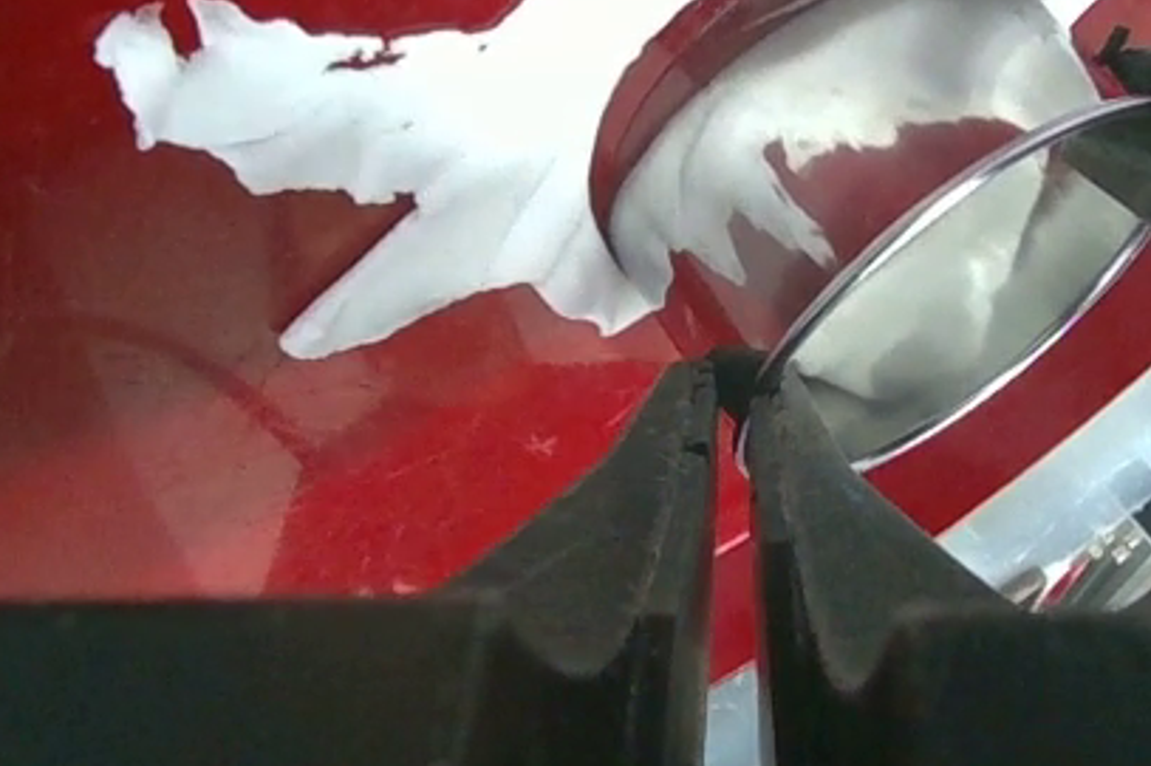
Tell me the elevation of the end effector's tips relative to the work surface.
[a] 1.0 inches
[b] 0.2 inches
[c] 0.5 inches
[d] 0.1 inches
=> a
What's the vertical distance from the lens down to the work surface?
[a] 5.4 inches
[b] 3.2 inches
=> b
